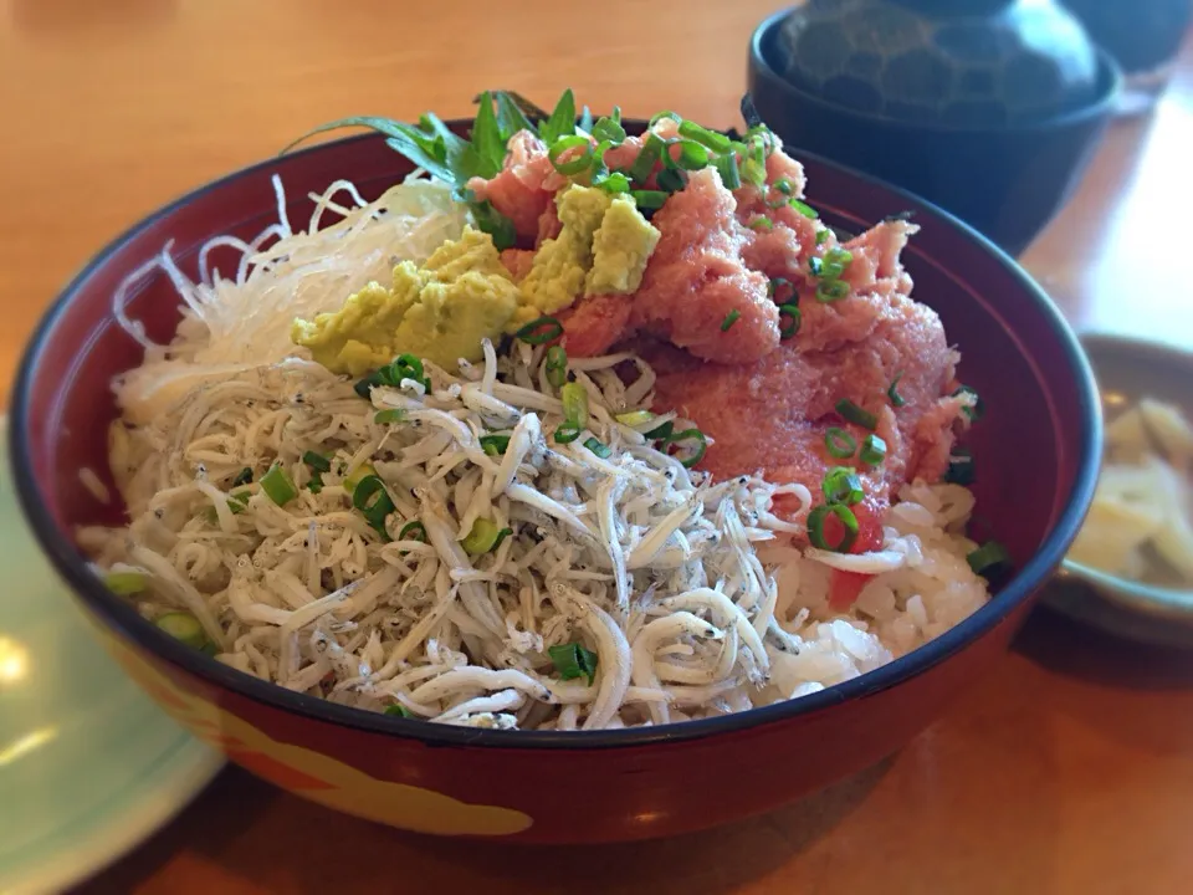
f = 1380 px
**Question:** What's the distance to the shirasu topping at <424, 587> from the camera position? Answer in a sentence.
**Answer:** From the viewpoint of this photo, the shirasu topping at <424, 587> is 21.6 centimetres away.

**Question:** Is it the black rim bowl at <553, 741> or the spot at pixel <947, 158> that's closer to the camera? Answer in a sentence.
**Answer:** Out of the black rim bowl at <553, 741> and the spot at pixel <947, 158>, closest to the camera is the black rim bowl at <553, 741>.

**Question:** Let me know the depth of the spot at pixel <971, 523>. Answer in a sentence.
**Answer:** From the viewpoint of this photo, the spot at pixel <971, 523> is 25.6 centimetres away.

